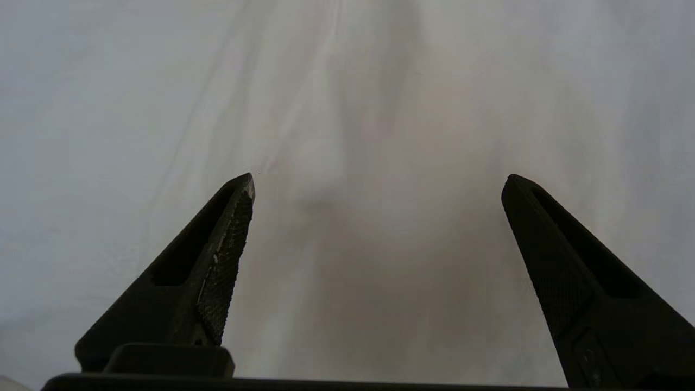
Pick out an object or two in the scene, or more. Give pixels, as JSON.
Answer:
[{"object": "white cloth", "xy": [368, 97]}]

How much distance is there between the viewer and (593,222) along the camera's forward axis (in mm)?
174
